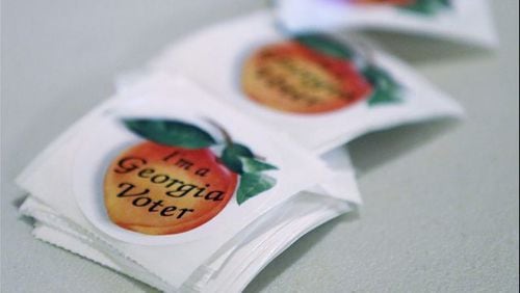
Input: Straight-line distance, the spot at pixel [300, 56] to the sticker at [182, 165]?
Options: 5.1 centimetres | 2.7 centimetres
Output: 5.1 centimetres
Input: Which sits closer to the camera, the spot at pixel [300, 56] or the sticker at [182, 165], in this frame?
Options: the spot at pixel [300, 56] | the sticker at [182, 165]
Output: the sticker at [182, 165]
Input: The spot at pixel [204, 219] — depth?
Options: 18.0 centimetres | 29.8 centimetres
Output: 18.0 centimetres
